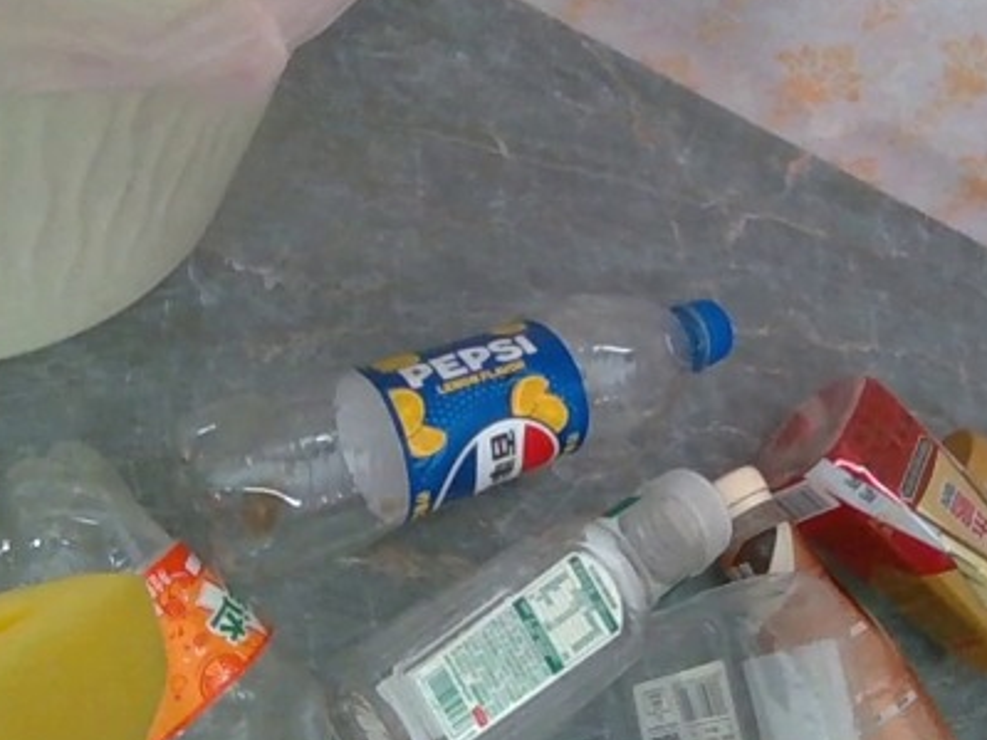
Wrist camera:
**Pulling the blue-labelled bottle at pixel [307, 471] toward the side edge of the photo it's closest to: right or left?**
Left

**If the robot shifts sideways to the camera's right, does it go toward or away from the orange-label bottle at pixel [213, 637]?**
Away from

